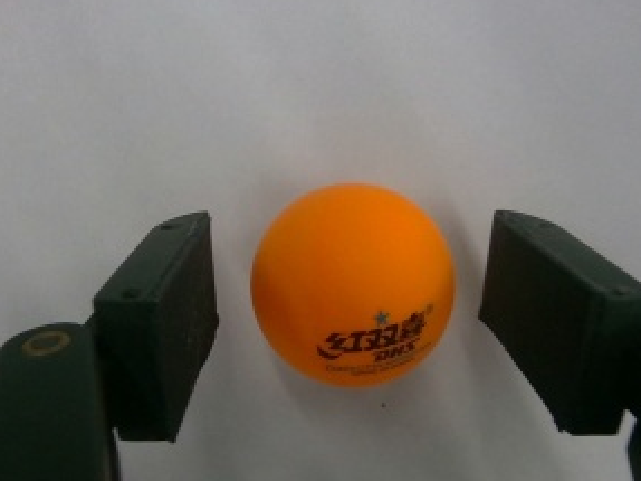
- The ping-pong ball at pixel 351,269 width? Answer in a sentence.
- Measured across, the ping-pong ball at pixel 351,269 comes to 1.4 inches.
